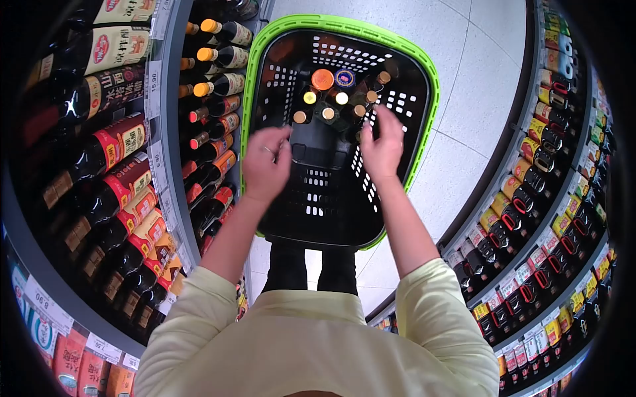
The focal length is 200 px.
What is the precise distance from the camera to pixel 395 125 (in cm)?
32.8

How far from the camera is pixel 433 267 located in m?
0.271

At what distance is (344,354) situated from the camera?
0.642 ft

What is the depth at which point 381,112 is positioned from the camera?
0.326 m

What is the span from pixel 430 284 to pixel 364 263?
1.110 m

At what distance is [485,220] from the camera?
2.723 feet

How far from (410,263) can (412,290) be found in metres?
0.046

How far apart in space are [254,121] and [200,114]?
17.2cm

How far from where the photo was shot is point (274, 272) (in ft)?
1.852

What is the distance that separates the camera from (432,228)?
3.683 ft

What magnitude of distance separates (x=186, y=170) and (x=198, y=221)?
238mm

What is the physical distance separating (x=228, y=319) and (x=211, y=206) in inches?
18.84

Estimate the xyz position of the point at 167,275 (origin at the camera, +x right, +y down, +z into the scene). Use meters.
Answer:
(-0.365, 0.181, 0.379)

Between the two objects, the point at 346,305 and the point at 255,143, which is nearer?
the point at 255,143

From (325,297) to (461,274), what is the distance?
0.995m

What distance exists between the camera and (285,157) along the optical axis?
1.057 ft

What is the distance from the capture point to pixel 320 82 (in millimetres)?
542

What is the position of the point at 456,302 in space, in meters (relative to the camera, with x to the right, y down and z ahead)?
(0.201, 0.143, 0.211)

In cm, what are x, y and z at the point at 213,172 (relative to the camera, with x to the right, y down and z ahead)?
(-31.2, -9.3, 56.4)
